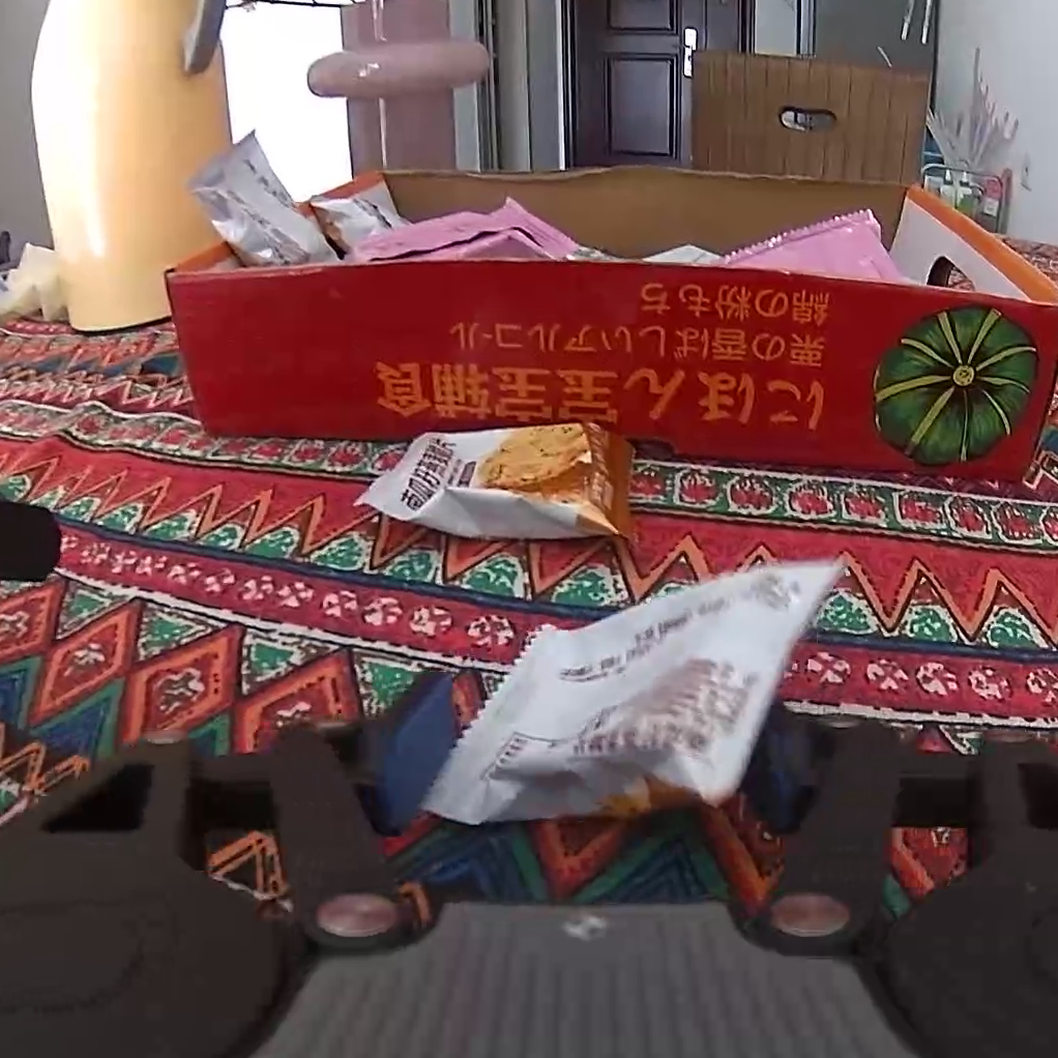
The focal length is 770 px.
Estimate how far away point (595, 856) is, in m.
0.135
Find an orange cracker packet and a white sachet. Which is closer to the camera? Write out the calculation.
Orange cracker packet: at (541, 482), depth: about 22.7 cm
White sachet: at (622, 716), depth: about 11.6 cm
Compare the depths: 11.6 < 22.7
Closer to the camera: white sachet
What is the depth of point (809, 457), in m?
0.255
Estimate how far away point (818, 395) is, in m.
0.241
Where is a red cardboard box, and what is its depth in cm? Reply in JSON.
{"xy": [742, 365], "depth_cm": 23.9}
